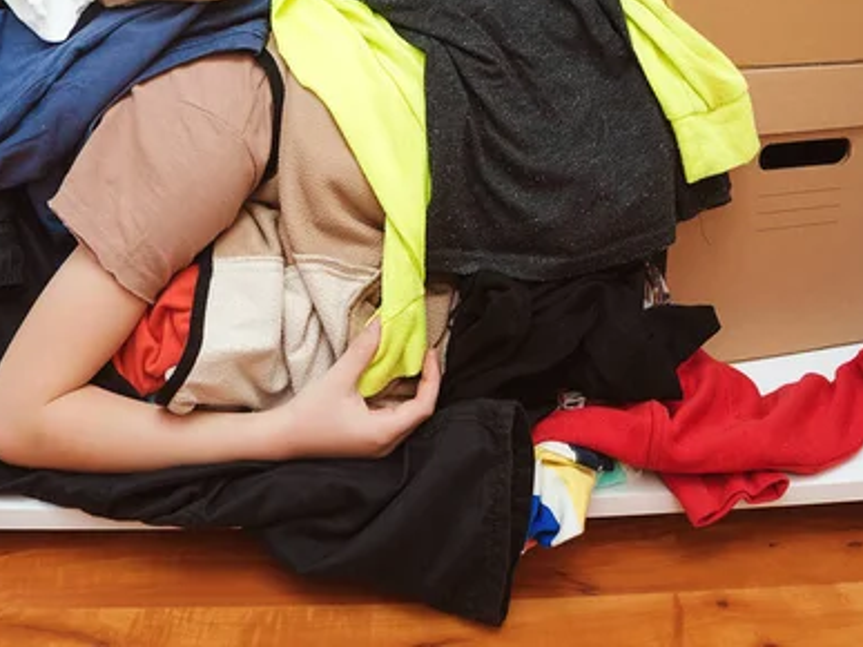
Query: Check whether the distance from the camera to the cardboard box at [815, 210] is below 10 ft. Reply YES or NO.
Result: YES
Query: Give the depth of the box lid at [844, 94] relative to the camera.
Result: 5 ft
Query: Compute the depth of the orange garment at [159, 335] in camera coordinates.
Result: 4 ft
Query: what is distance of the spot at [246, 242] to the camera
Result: 4 ft
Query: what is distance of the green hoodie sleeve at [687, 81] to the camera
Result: 4 ft
